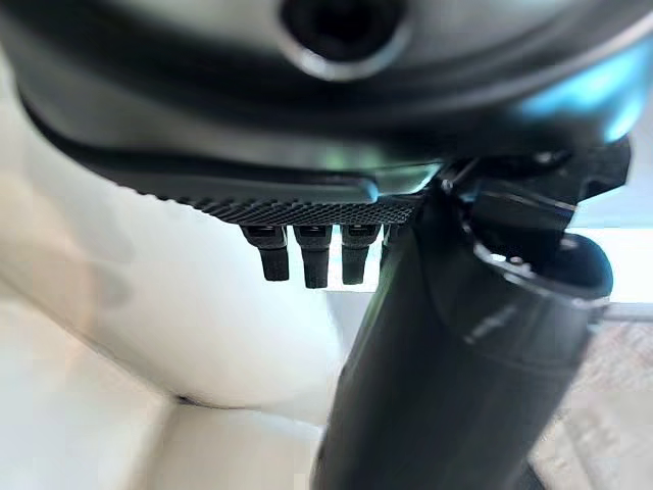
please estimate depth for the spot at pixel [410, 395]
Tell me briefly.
The spot at pixel [410, 395] sits about 2.5 inches away.
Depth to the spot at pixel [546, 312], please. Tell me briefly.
The depth is 2.1 inches.
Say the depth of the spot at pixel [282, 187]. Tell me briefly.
Around 2.7 inches.
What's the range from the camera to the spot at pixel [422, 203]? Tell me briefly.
The spot at pixel [422, 203] sits about 2.6 inches away.
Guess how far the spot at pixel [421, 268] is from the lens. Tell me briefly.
It's 2.4 inches away.
